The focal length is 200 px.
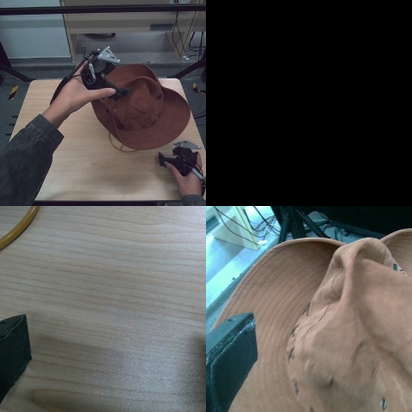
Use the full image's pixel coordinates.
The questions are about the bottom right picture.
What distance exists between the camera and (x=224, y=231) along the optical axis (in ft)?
5.390

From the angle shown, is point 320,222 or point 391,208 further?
point 320,222

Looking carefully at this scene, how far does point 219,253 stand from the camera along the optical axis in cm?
173.6

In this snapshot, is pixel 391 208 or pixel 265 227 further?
pixel 265 227

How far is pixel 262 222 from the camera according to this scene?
5.383 feet

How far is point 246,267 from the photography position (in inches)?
60.70

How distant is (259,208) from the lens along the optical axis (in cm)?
159.6

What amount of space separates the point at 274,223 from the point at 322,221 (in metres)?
0.396

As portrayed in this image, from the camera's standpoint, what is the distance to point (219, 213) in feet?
4.276

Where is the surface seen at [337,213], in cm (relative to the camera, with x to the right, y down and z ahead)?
(20.2, -66.0, 139.3)

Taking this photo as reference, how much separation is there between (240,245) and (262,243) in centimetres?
27.9

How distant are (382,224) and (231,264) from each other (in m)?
1.140

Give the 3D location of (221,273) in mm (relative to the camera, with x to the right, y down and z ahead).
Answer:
(-663, -269, 1579)

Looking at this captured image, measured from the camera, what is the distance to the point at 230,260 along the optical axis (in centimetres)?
164.4

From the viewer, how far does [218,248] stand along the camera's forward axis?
177.5 centimetres

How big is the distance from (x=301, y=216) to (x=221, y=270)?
0.747 metres
